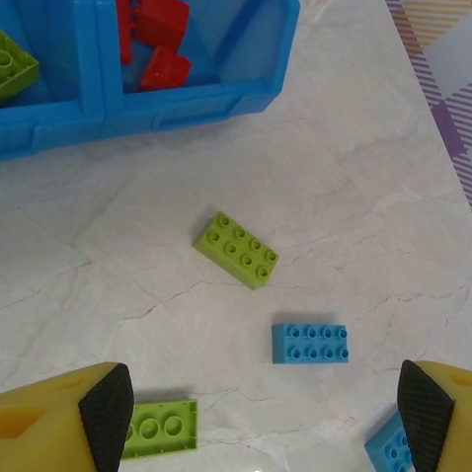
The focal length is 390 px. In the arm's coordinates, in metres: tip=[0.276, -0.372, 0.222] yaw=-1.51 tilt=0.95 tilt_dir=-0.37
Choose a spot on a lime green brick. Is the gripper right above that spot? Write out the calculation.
Lime green brick: pixel (236, 251)
Going straight down, the gripper lands at: (109, 389)
Offset right in the image ≈ 0.076 m
Offset up in the image ≈ 0.101 m
Image right, in the arm's axes = (cos(yaw), sin(yaw)) = (cos(-1.51), sin(-1.51)) = (0.061, -0.998)
Image up, in the arm's axes = (-sin(yaw), cos(yaw)) = (0.998, 0.061)
Move = offset right · image right + offset up · image up = 0.076 · (0.061, -0.998) + 0.101 · (0.998, 0.061) = (0.105, -0.070) m
New position = tip + move = (0.276, -0.372) + (0.105, -0.070) = (0.381, -0.442) m
Distance to move = √(0.105² + (-0.070)²) = 0.126 m
Lined up (within 0.02 m)? 0.126 ≥ 0.02, so no
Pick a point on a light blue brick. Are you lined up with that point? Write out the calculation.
Light blue brick: pixel (309, 344)
Going straight down, the gripper lands at: (109, 389)
Offset right in the image ≈ 0.146 m
Offset up in the image ≈ 0.034 m
Image right, in the arm's axes = (cos(yaw), sin(yaw)) = (cos(-1.51), sin(-1.51)) = (0.061, -0.998)
Image up, in the arm's axes = (-sin(yaw), cos(yaw)) = (0.998, 0.061)
Move = offset right · image right + offset up · image up = 0.146 · (0.061, -0.998) + 0.034 · (0.998, 0.061) = (0.043, -0.144) m
New position = tip + move = (0.276, -0.372) + (0.043, -0.144) = (0.319, -0.516) m
Distance to move = √(0.043² + (-0.144)²) = 0.150 m
Lined up (within 0.02 m)? 0.150 ≥ 0.02, so no
